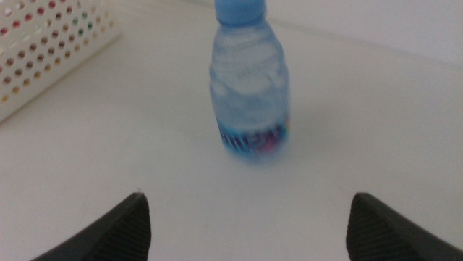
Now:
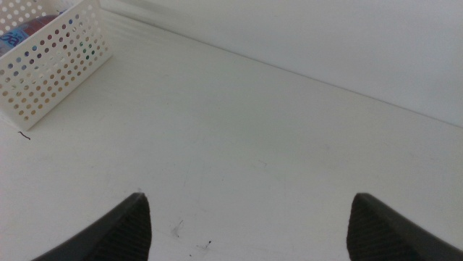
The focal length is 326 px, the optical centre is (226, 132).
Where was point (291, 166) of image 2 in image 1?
[407, 204]
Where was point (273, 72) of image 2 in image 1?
[354, 49]
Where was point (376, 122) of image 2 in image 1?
out of view
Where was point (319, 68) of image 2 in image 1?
[436, 37]
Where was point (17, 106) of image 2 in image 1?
out of view
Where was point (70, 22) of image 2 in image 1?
out of view
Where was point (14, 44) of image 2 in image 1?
out of view
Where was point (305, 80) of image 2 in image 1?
[409, 59]
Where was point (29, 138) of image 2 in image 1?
out of view
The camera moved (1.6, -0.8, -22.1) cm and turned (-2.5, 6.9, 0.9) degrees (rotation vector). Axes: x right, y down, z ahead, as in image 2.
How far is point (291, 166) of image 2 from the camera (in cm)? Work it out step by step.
Match in image 1: (407, 204)
Lens distortion: small
Without the rotation = (407, 204) rotated by (2.5, -6.9, -0.9) degrees = (358, 183)
Disparity in x = 358 - 291 = 67 px
Pixels from centre = 358 - 226 = 132 px
Depth = (focal length * move right - pixels from centre * move ahead) / disparity = (326 * 1.6 - 132 * (-22.1)) / 67 = (521.6 - (-2917.2)) / 67 = 3438.8 / 67 = 51.3 cm
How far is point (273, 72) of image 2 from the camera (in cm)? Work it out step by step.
Match in image 1: (354, 49)
Lens distortion: small
Without the rotation = (354, 49) rotated by (2.5, -6.9, -0.9) degrees = (310, 36)
Disparity in x = 310 - 273 = 37 px
Pixels from centre = 310 - 226 = 84 px
Depth = (focal length * move right - pixels from centre * move ahead) / disparity = (326 * 1.6 - 84 * (-22.1)) / 37 = (521.6 - (-1856.4)) / 37 = 2378 / 37 = 64.3 cm
